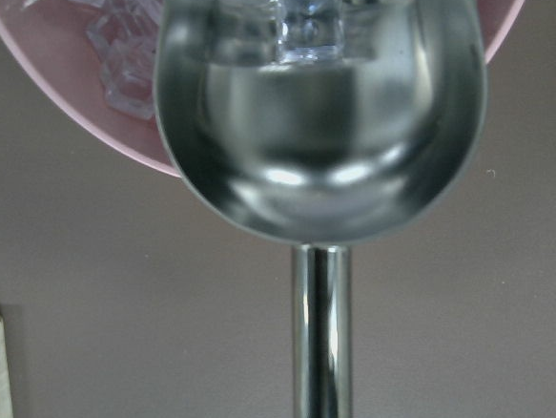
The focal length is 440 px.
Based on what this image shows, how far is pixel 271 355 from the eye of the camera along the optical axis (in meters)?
0.27

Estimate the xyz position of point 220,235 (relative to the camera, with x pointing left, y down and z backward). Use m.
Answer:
(0.034, 0.015, -0.259)

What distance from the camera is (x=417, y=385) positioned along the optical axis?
263 mm

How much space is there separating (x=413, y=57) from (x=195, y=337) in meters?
0.21

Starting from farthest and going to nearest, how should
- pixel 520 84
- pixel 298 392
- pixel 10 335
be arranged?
1. pixel 10 335
2. pixel 520 84
3. pixel 298 392

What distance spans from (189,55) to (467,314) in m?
0.22

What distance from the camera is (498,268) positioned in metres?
0.25

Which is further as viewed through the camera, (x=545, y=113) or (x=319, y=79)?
(x=545, y=113)

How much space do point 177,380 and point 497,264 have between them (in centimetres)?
20.2

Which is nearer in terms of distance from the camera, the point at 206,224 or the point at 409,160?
the point at 409,160

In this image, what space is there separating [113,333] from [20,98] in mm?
147

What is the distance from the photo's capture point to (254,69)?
0.12 meters

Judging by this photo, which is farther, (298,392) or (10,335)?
(10,335)

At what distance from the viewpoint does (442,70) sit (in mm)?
121

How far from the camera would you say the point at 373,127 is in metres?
0.11

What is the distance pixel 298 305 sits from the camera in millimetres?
108

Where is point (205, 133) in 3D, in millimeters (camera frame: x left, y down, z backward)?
(20, -20, -119)

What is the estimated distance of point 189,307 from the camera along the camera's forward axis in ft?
0.87

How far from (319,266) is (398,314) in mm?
170

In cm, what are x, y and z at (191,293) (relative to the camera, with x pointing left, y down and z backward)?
(5.2, 5.0, -26.3)

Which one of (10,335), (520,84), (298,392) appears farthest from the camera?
(10,335)

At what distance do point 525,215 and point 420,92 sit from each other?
17.1 cm

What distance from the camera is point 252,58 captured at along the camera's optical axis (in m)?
0.12
